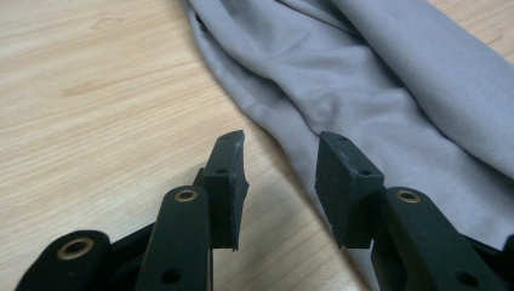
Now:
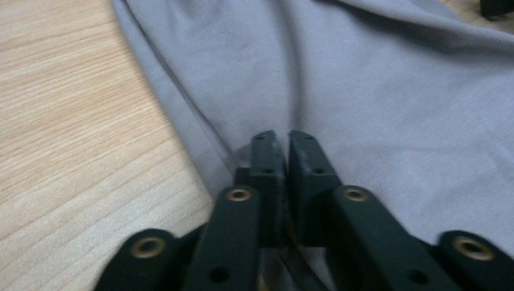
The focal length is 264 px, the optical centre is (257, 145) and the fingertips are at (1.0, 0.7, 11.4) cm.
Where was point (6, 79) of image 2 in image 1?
[88, 120]
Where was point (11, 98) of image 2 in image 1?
[95, 140]
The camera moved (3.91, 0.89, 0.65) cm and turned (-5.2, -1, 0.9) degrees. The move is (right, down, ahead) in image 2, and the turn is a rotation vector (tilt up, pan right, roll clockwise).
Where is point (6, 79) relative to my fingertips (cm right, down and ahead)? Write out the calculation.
Same point in image 1: (88, 120)
Lens distortion: small
Corrected for the turn = (88, 120) rotated by (5.2, 1, -0.9) degrees = (92, 99)
Shift in x = 92 - 6 = 86 px
Pixels from centre = 92 - 257 = -165 px
Depth = (focal length * move right - pixels from centre * move ahead) / shift = (264 * 3.91 - (-165) * 0.65) / 86 = (1032.24 - (-107.25)) / 86 = 1139.49 / 86 = 13.2 cm
Right of the camera = (x - centre x) * depth / focal length = (6 - 257) * 13.2 / 264 = -12.5 cm
Down from the camera = (y - centre y) * depth / focal length = (79 - 145) * 13.2 / 264 = -3.3 cm
Offset = (right, down, depth) - fingertips = (-12.5, -3.3, 13.2) - (1.0, 0.7, 11.4) = (-13.5, -4.0, 1.8) cm
Would closing now pinch that exact spot? no
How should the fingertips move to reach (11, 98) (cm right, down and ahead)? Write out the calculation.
Same point in image 1: (95, 140)
Lens distortion: small
Corrected for the turn = (95, 140) rotated by (5.2, 1, -0.9) degrees = (100, 119)
Shift in x = 100 - 11 = 89 px
Pixels from centre = 100 - 257 = -157 px
Depth = (focal length * move right - pixels from centre * move ahead) / shift = (264 * 3.91 - (-157) * 0.65) / 89 = (1032.24 - (-102.05)) / 89 = 1134.29 / 89 = 12.7 cm
Right of the camera = (x - centre x) * depth / focal length = (11 - 257) * 12.7 / 264 = -11.8 cm
Down from the camera = (y - centre y) * depth / focal length = (98 - 145) * 12.7 / 264 = -2.3 cm
Offset = (right, down, depth) - fingertips = (-11.8, -2.3, 12.7) - (1.0, 0.7, 11.4) = (-12.8, -3.0, 1.3) cm
Would closing now pinch that exact spot? no
